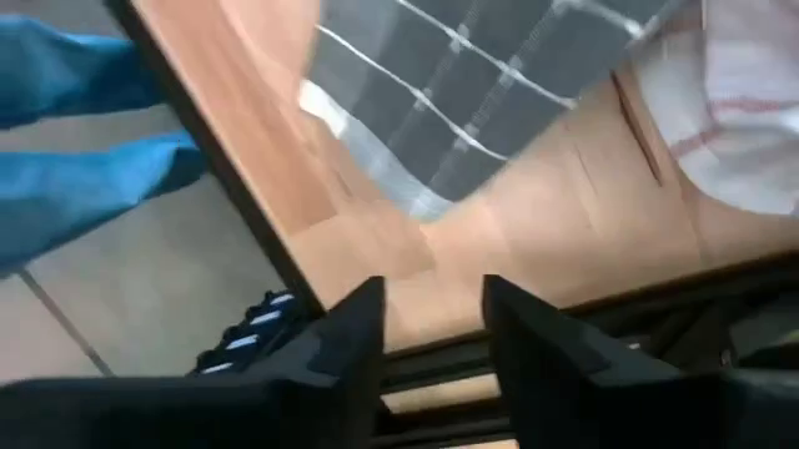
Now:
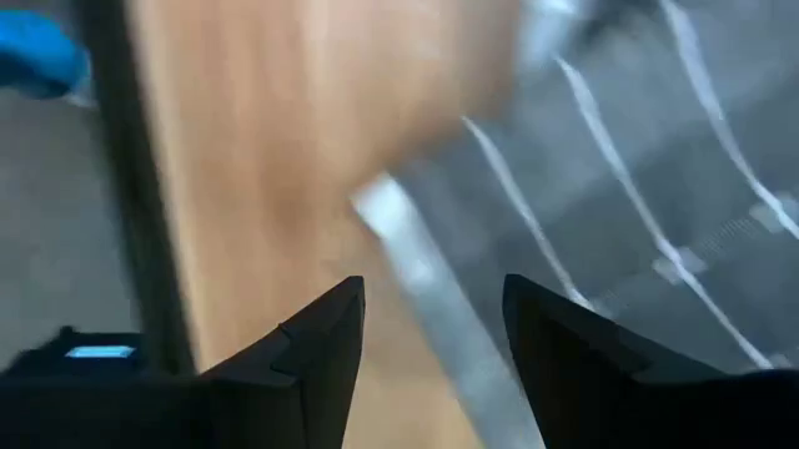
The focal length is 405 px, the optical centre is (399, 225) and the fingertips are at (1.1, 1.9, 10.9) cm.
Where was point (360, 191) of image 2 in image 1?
[298, 96]
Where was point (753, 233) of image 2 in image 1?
out of view
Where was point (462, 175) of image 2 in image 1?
[334, 57]
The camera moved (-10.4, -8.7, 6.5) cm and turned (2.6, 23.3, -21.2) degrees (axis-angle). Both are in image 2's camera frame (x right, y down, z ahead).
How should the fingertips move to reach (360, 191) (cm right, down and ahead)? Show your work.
Match in image 1: (298, 96)
Lens distortion: small
With the camera's turn undone = (298, 96) rotated by (-2.6, -23.3, 21.2) degrees = (165, 29)
Shift in x = 165 − 360 = -195 px
Pixels from centre = 165 − 399 = -234 px
Depth = (focal length × move right − pixels from centre × move ahead) ÷ shift = (405 × (-10.4) − (-234) × 6.5) ÷ (-195) = (-4212 − (-1521)) ÷ (-195) = -2691 ÷ (-195) = 13.8 cm
Right of the camera = (x − centre x) × depth ÷ focal length = (360 − 399) × 13.8 ÷ 405 = -1.3 cm
Down from the camera = (y − centre y) × depth ÷ focal length = (191 − 225) × 13.8 ÷ 405 = -1.2 cm
Offset = (right, down, depth) − fingertips = (-1.3, -1.2, 13.8) − (1.1, 1.9, 10.9) = (-2.4, -3.1, 2.9) cm
Between the fingers? no
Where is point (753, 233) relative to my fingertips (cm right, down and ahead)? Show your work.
Match in image 1: out of view, so can't triangulate
Estimated depth ≈ 12.4 cm
Right of the camera ≈ 11.0 cm
Down from the camera ≈ 0.3 cm
Offset = (right, down, depth) − fingertips = (11.0, 0.3, 12.4) − (1.1, 1.9, 10.9) = (9.9, -1.6, 1.5) cm
Between the fingers? no
